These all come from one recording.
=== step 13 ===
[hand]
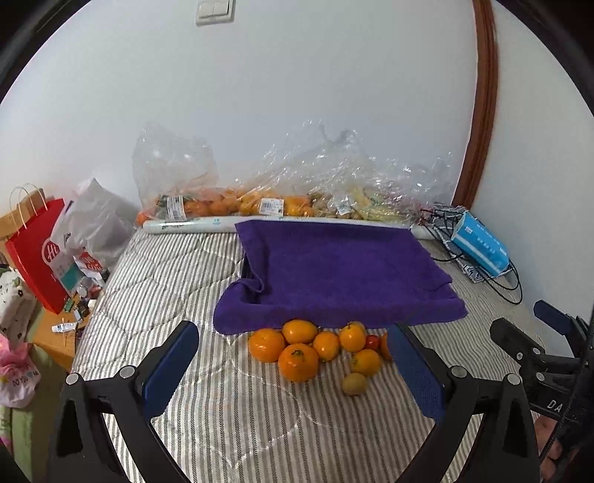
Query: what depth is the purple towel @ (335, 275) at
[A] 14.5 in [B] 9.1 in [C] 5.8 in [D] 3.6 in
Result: A
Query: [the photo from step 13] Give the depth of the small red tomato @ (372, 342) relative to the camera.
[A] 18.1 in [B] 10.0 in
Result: B
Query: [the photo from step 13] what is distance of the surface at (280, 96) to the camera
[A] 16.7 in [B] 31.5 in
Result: A
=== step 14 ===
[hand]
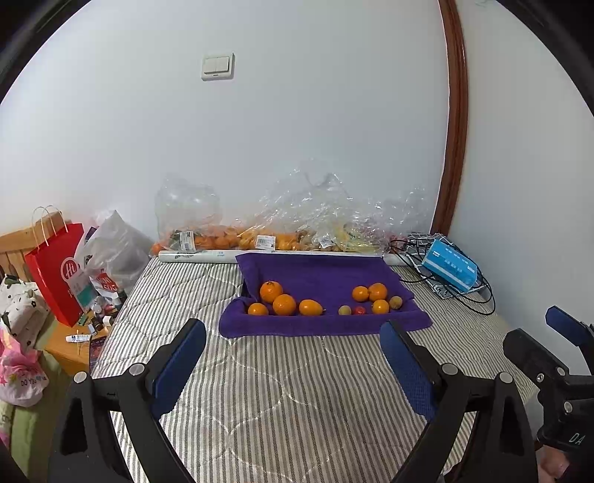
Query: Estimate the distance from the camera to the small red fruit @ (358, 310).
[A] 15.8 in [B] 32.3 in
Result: A
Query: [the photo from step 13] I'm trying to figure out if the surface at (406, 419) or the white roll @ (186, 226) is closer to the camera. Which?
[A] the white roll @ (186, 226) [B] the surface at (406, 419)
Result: B
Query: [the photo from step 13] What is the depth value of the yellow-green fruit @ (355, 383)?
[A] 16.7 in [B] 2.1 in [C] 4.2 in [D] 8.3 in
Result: D
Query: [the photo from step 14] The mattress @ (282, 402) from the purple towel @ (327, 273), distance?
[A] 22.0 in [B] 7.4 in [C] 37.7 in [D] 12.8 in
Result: D
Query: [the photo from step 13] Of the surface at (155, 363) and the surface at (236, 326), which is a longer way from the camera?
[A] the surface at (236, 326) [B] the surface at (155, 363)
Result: A
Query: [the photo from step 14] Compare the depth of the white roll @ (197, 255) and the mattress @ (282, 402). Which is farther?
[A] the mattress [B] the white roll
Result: B
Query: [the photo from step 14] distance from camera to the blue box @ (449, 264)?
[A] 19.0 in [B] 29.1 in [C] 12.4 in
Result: A
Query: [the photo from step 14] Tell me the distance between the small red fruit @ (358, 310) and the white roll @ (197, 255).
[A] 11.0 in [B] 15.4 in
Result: B
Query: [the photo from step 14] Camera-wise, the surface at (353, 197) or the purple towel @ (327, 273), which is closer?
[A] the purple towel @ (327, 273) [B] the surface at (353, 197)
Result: A
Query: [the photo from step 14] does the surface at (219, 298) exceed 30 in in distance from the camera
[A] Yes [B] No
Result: B
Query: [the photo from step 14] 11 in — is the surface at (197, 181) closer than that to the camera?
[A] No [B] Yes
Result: A
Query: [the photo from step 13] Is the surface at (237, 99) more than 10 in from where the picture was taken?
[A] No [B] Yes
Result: B
